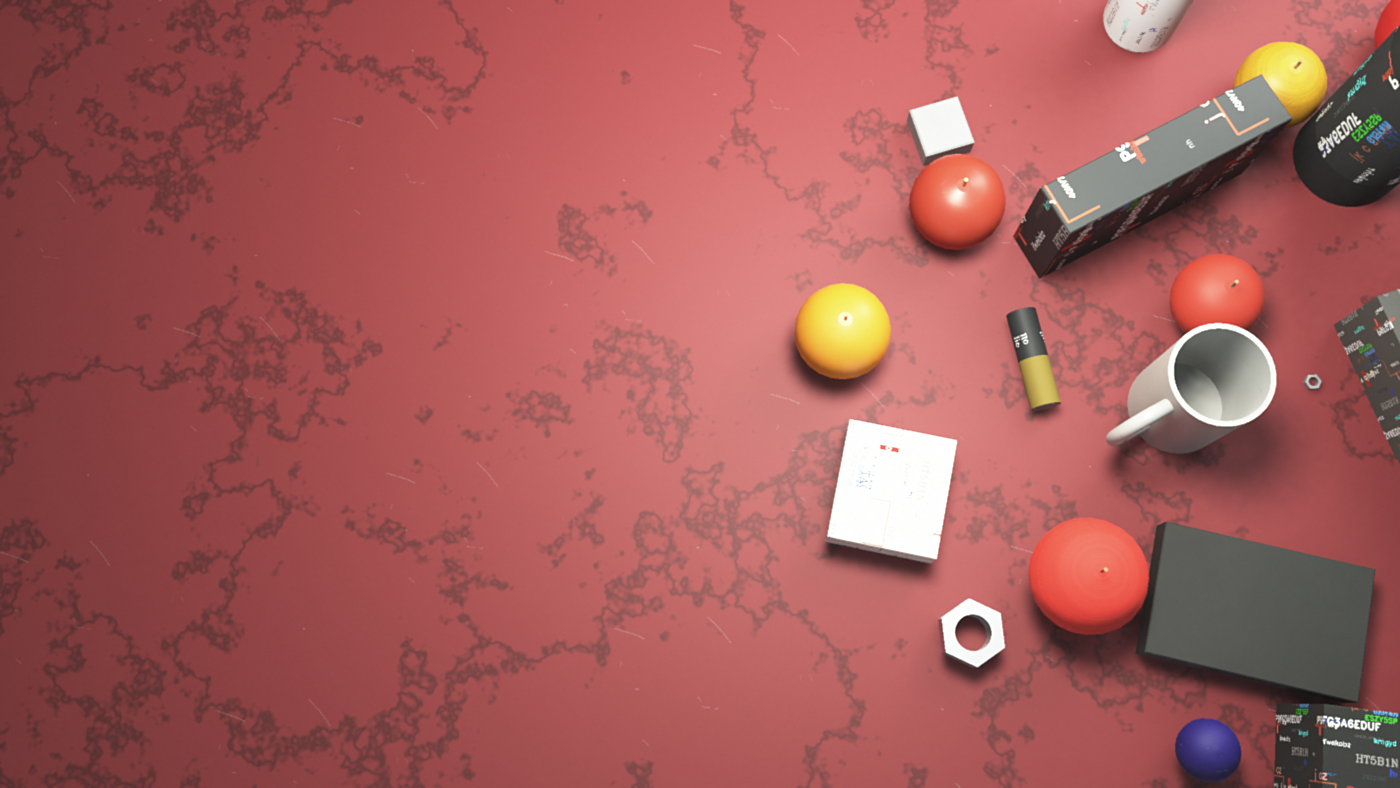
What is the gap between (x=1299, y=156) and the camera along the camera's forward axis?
942 mm

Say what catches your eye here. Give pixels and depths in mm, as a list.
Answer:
- box [1256, 612]: 859 mm
- battery [1033, 359]: 906 mm

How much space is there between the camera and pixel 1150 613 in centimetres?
86.4

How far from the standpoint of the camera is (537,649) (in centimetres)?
89.5

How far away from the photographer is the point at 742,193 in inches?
37.95

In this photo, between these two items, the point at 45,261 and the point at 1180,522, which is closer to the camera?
the point at 1180,522

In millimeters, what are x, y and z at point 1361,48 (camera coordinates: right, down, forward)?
(489, -255, 971)

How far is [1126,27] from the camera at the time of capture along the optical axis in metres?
0.950

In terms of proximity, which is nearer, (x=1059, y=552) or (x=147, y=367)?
(x=1059, y=552)

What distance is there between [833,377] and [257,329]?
0.418 meters

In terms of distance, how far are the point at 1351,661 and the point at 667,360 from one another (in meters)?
0.494

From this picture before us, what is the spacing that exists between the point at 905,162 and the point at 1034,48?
13.3 centimetres

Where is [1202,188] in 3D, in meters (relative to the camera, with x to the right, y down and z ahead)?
(0.355, -0.145, 0.929)

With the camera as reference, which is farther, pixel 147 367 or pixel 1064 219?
pixel 147 367

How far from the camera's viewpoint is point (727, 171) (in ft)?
3.177

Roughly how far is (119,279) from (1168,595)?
0.774m

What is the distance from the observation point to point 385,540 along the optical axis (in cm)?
91.6

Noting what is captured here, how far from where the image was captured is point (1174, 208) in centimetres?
94.6
